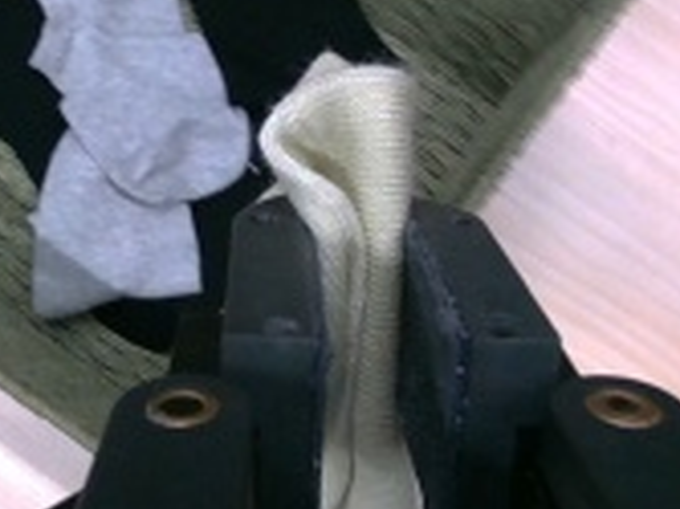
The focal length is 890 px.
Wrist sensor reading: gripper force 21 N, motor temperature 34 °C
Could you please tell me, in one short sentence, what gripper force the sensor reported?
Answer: The sensor reported a gripper force of 21 N.
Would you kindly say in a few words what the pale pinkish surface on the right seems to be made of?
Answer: Wood or wood-look laminate
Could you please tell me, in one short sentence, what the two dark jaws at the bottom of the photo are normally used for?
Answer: They are normally used for gripping and holding objects.
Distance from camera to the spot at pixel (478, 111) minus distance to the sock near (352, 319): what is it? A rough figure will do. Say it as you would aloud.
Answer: Thirteen inches
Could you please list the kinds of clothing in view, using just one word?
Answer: Socks
